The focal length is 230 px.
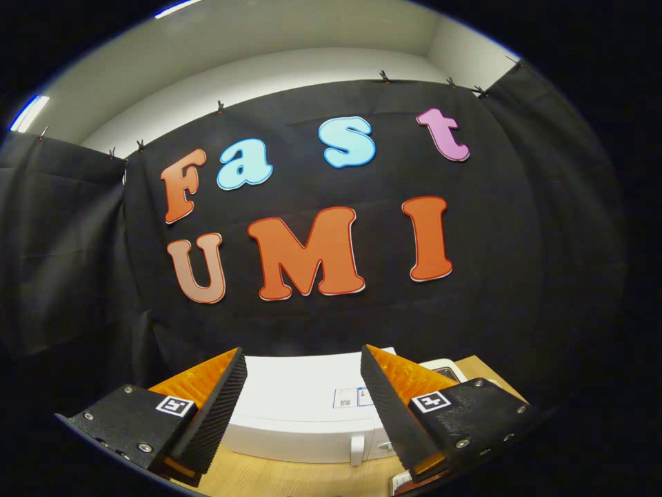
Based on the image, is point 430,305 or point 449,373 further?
point 430,305

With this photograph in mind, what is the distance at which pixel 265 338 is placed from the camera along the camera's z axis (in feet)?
2.395

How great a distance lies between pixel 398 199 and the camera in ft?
2.190

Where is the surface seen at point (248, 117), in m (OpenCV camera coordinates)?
(-0.304, -0.613, 0.717)

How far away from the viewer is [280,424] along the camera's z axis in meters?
0.251

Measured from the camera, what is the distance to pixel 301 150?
0.694m

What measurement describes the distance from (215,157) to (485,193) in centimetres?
101.1

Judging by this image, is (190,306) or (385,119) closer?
(385,119)

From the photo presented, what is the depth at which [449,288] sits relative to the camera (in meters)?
0.665

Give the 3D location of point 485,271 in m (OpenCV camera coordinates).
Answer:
(0.541, 0.082, 0.648)

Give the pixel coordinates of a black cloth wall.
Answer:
(294, 317)

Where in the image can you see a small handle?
[357, 449]

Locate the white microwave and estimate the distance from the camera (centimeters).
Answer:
(296, 408), 29.1 centimeters

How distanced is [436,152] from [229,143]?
755 mm

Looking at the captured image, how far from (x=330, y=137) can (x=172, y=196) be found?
682 mm

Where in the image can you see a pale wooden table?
(294, 480)

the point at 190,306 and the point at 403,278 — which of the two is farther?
the point at 190,306

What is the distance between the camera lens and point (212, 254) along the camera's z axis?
733mm

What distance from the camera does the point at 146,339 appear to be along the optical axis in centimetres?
69.7

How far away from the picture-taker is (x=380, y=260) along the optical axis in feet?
2.234

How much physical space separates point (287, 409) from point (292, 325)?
1.427 ft
